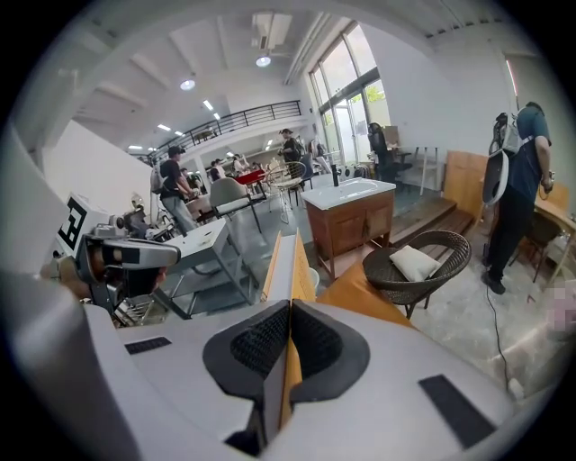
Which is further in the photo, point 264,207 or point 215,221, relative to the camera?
point 264,207

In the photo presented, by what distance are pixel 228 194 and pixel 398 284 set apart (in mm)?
1644

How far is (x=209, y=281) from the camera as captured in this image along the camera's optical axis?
1.000m

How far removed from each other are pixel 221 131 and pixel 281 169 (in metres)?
4.686

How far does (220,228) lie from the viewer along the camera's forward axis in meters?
0.934

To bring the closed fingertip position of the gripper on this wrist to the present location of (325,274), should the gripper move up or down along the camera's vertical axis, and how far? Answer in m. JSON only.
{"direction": "down", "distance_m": 0.325}

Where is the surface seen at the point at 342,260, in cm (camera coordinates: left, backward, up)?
(-46.4, -131.8, -24.6)

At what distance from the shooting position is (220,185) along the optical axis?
1.332 m

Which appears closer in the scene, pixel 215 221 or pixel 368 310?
pixel 368 310

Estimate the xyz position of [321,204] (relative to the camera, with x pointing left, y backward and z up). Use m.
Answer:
(-0.164, -0.844, 0.195)

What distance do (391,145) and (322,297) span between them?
3.008 metres

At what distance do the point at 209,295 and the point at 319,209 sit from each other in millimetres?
1345

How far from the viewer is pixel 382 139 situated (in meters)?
1.697

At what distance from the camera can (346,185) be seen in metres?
1.091

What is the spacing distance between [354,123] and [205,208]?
4606 millimetres

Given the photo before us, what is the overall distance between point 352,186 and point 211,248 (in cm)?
110.4

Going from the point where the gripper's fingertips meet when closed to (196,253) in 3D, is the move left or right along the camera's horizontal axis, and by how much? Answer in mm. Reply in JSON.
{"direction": "left", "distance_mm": 589}

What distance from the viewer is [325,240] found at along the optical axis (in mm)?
1019

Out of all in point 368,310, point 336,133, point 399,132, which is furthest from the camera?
point 336,133

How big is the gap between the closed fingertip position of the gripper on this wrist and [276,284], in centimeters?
2.6

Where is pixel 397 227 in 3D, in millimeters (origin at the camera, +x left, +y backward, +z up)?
(-1164, -1369, 99)

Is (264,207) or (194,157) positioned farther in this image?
(194,157)

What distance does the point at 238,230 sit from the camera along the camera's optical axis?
209.3 centimetres

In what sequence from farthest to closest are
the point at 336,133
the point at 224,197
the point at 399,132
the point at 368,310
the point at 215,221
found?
the point at 336,133 > the point at 399,132 > the point at 224,197 > the point at 215,221 > the point at 368,310

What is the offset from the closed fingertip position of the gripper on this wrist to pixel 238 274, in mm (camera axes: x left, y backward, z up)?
(438, -907, -248)

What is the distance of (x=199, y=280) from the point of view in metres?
1.028

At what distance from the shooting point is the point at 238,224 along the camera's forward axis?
7.562ft
